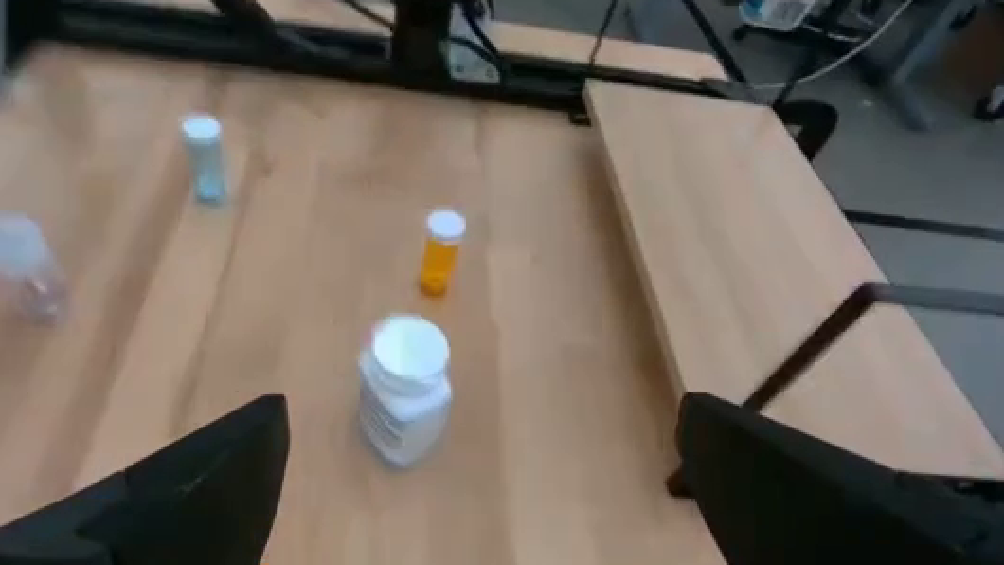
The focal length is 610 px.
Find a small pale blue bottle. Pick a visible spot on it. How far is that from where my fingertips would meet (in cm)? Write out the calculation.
Where the fingertips would meet: at (482, 416), depth ≈ 10.9 cm
Small pale blue bottle: at (199, 127), depth ≈ 42.8 cm
Ahead = object depth - fingertip depth = 42.8 - 10.9 = 31.9 cm
Right of the fingertips ≈ -16.7 cm
Down from the fingertips ≈ -14.7 cm
Straight-line distance = sqrt(ahead^2 + right^2 + down^2) = sqrt(31.9^2 + (-16.7)^2 + (-14.7)^2) = 38.9 cm
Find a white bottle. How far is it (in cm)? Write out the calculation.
Location: (406, 355)
Opposite edges: (361, 392), (452, 389)
Apparent size = sqrt((452 - 361)^2 + (392 - 389)^2) = 91 px
True size ≈ 4.7 cm
Depth = focal length * true size / apparent size = 610 * 4.7 / 91 = 31.5 cm
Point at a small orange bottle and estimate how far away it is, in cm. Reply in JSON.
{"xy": [448, 224], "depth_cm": 39.9}
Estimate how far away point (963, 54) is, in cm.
289.8
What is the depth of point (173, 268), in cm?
42.3
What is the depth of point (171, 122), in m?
0.527
